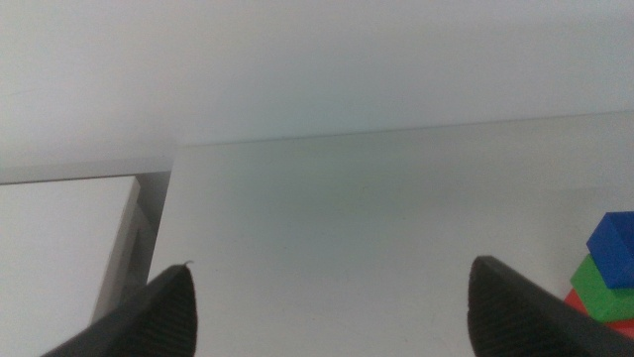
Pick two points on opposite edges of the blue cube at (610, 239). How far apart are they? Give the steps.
Real size ~ 7.0 cm
Opposite edges: (610, 212), (610, 288)
Size in the image = 288 - 212 = 76 px
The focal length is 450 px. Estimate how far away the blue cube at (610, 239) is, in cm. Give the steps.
Distance from the camera = focal length * real size / size in the image = 450 * 7.0 / 76 = 41.4 cm
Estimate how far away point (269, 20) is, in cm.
56.8
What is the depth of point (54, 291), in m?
0.558
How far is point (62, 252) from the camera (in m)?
0.598
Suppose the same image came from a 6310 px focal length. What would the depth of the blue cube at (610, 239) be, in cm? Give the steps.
Distance from the camera = focal length * real size / size in the image = 6310 * 7.0 / 76 = 581.2 cm
